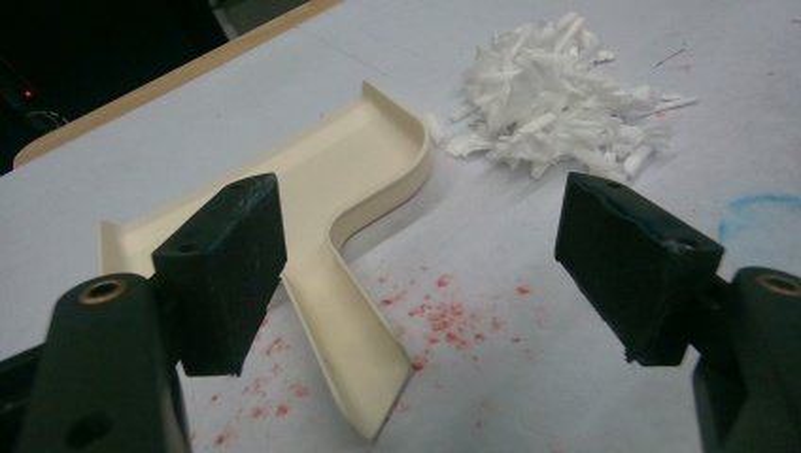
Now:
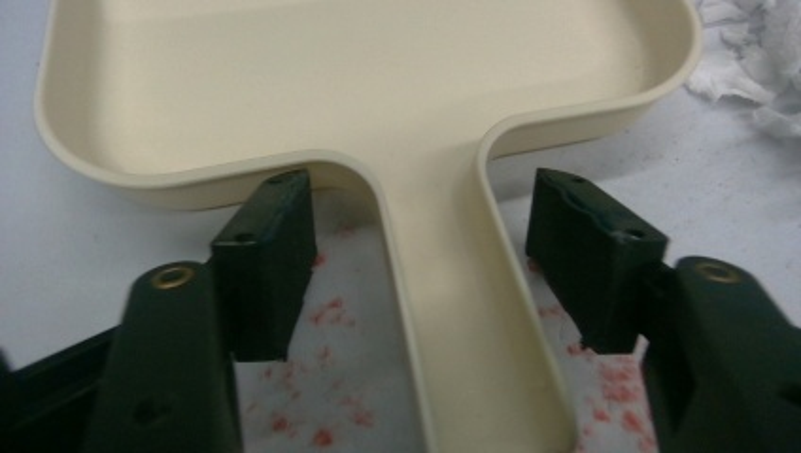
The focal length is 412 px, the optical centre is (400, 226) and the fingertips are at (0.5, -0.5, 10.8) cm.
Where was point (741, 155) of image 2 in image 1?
[489, 178]
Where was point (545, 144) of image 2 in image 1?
[378, 215]
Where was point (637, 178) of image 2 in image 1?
[433, 213]
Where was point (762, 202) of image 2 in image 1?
[504, 198]
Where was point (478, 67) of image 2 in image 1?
[332, 191]
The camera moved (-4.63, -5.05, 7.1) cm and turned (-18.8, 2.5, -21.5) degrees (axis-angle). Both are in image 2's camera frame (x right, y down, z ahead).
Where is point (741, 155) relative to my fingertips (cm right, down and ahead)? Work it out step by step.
Same point in image 1: (489, 178)
Lens distortion: small
With the camera's turn undone = (489, 178) rotated by (18.8, -2.5, 21.5) degrees = (516, 72)
Shift in x = 516 − 741 = -225 px
Pixels from centre = 516 − 400 = 116 px
Depth = (focal length × move right − pixels from centre × move ahead) ÷ shift = (412 × (-4.63) − 116 × 7.1) ÷ (-225) = (-1907.56 − 823.6) ÷ (-225) = -2731.16 ÷ (-225) = 12.1 cm
Right of the camera = (x − centre x) × depth ÷ focal length = (741 − 400) × 12.1 ÷ 412 = 10.0 cm
Down from the camera = (y − centre y) × depth ÷ focal length = (155 − 226) × 12.1 ÷ 412 = -2.1 cm
From the fingertips = (right, down, depth) − fingertips = (10.0, -2.1, 12.1) − (0.5, -0.5, 10.8) = (9.5, -1.6, 1.3) cm
Between the fingers? no
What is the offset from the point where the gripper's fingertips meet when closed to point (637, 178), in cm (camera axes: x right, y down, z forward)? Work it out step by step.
Same point in image 1: (433, 213)
Lens distortion: small
With the camera's turn undone = (433, 213) rotated by (18.8, -2.5, 21.5) degrees = (446, 86)
Shift in x = 446 − 637 = -191 px
Pixels from centre = 446 − 400 = 46 px
Depth = (focal length × move right − pixels from centre × move ahead) ÷ shift = (412 × (-4.63) − 46 × 7.1) ÷ (-191) = (-1907.56 − 326.6) ÷ (-191) = -2234.16 ÷ (-191) = 11.7 cm
Right of the camera = (x − centre x) × depth ÷ focal length = (637 − 400) × 11.7 ÷ 412 = 6.7 cm
Down from the camera = (y − centre y) × depth ÷ focal length = (178 − 226) × 11.7 ÷ 412 = -1.4 cm
From the fingertips = (right, down, depth) − fingertips = (6.7, -1.4, 11.7) − (0.5, -0.5, 10.8) = (6.2, -0.9, 0.9) cm
Between the fingers? no
